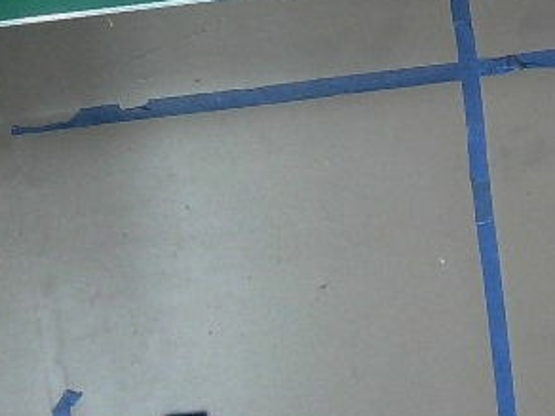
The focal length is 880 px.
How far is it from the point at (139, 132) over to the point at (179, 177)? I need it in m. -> Close to 0.033 m.
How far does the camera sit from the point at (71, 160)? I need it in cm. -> Looks like 50.3 cm.
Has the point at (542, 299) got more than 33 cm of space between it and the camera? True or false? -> true
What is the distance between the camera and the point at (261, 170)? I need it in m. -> I'd say 0.491 m.
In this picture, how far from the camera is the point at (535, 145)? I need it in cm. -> Estimated at 47.0 cm.
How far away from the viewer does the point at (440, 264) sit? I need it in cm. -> Looks like 49.0 cm.
